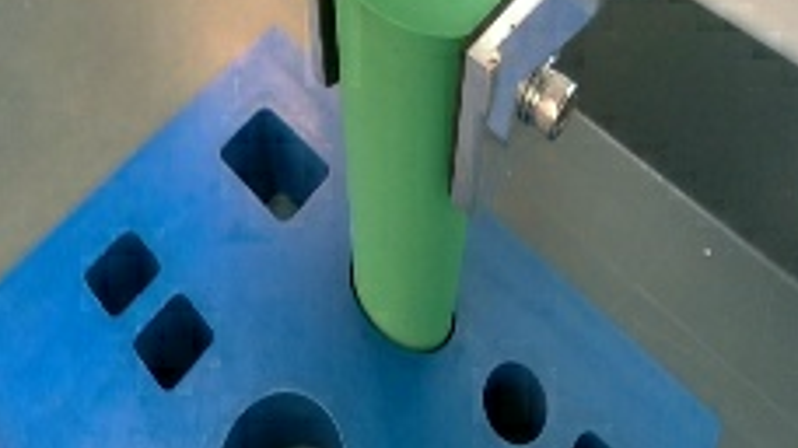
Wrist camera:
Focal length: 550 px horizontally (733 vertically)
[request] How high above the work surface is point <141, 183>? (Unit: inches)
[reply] Point <141, 183> is 2 inches above the work surface.
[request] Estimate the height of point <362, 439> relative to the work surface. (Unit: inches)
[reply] Measured up from the work surface, point <362, 439> is at 2 inches.
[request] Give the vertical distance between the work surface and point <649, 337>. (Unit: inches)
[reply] Measured up from the work surface, point <649, 337> is at 0 inches.
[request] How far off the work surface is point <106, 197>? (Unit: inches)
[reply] Measured up from the work surface, point <106, 197> is at 2 inches.
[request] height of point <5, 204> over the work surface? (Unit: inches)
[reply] Measured up from the work surface, point <5, 204> is at 0 inches.
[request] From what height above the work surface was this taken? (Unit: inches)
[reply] The lens's height over the work surface is 9 inches.
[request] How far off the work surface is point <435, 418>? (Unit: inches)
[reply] Point <435, 418> is 2 inches above the work surface.
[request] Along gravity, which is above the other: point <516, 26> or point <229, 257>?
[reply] The one that's higher is point <516, 26>.
